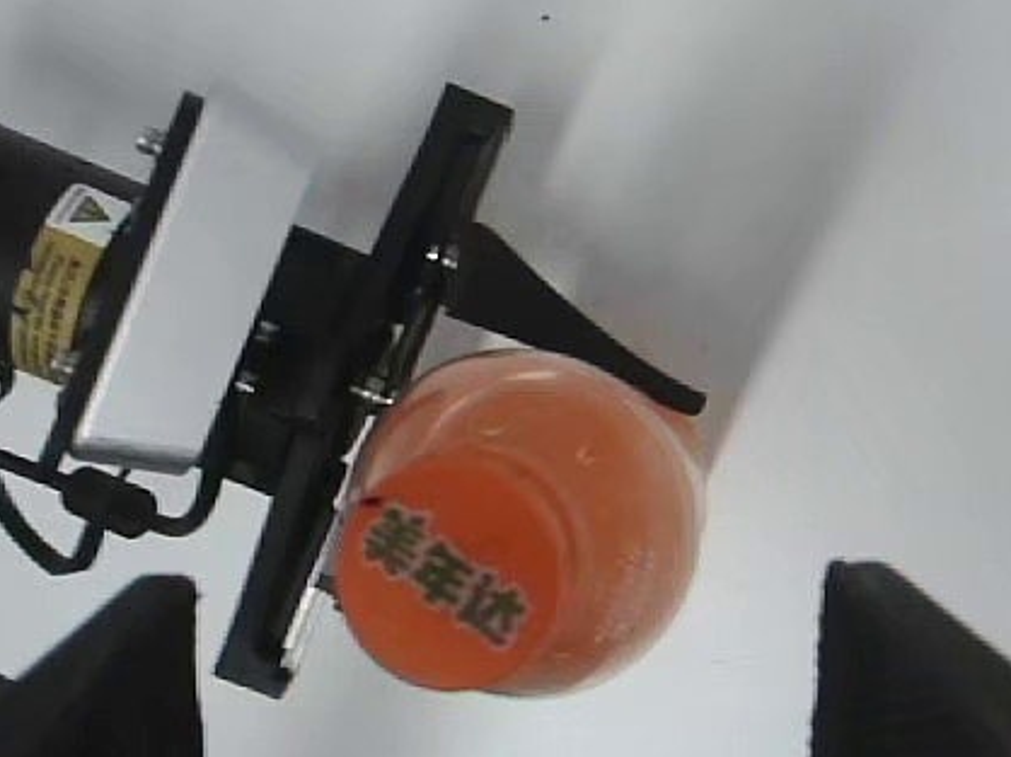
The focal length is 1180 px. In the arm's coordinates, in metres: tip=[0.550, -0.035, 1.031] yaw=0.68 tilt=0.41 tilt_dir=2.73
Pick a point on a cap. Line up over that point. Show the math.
Cap: pixel (446, 567)
Where the gripper would land: (543, 613)
Offset right in the picture ≈ -0.012 m
Offset up in the picture ≈ 0.006 m
Picture right, in the arm's axes = (cos(yaw), sin(yaw)) = (cos(0.68), sin(0.68)) = (0.778, 0.629)
Picture up, in the arm's axes = (-sin(yaw), cos(yaw)) = (-0.629, 0.778)
Move = offset right × picture right + offset up × picture up = -0.012 × (0.778, 0.629) + 0.006 × (-0.629, 0.778) = (-0.013, -0.003) m
Target = tip + move = (0.550, -0.035) + (-0.013, -0.003) = (0.537, -0.038) m
Distance to move = √((-0.013)² + (-0.003)²) = 0.013 m
Already lined up (within 0.02 m)? 0.013 < 0.02, so yes
